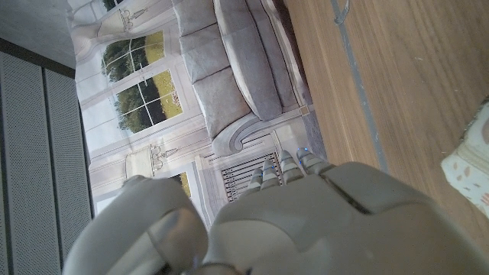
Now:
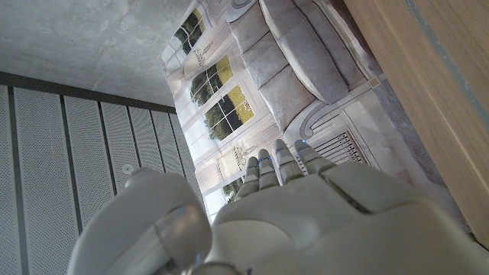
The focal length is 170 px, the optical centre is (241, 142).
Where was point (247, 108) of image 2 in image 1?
[175, 102]
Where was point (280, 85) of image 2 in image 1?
[217, 87]
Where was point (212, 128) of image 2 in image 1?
[125, 115]
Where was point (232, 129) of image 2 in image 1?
[152, 122]
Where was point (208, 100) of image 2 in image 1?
[125, 77]
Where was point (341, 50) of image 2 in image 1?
[282, 69]
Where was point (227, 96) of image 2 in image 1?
[151, 80]
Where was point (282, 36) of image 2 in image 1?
[228, 33]
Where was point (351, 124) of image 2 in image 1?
[279, 146]
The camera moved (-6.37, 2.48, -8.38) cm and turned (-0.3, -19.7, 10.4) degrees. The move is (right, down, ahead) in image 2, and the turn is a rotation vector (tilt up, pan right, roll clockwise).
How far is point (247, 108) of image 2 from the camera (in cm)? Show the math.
In image 1: (175, 102)
Lens distortion: small
With the camera's turn undone = (175, 102) rotated by (0.3, 19.7, -10.4) degrees = (231, 111)
Shift in x = 231 - 247 = -16 px
Pixels from centre = 231 - 241 = -10 px
Depth = (focal length * move right - pixels from centre * move ahead) / shift = (170 * (-6.37) - (-10) * (-8.38)) / (-16) = (-1082.9 - 83.8) / (-16) = -1166.7 / (-16) = 72.9 cm
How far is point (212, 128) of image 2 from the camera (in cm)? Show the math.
In image 1: (125, 115)
Lens distortion: small
With the camera's turn undone = (125, 115) rotated by (0.3, 19.7, -10.4) degrees = (194, 132)
Shift in x = 194 - 212 = -18 px
Pixels from centre = 194 - 241 = -47 px
Depth = (focal length * move right - pixels from centre * move ahead) / shift = (170 * (-6.37) - (-47) * (-8.38)) / (-18) = (-1082.9 - 393.86) / (-18) = -1476.76 / (-18) = 82.0 cm
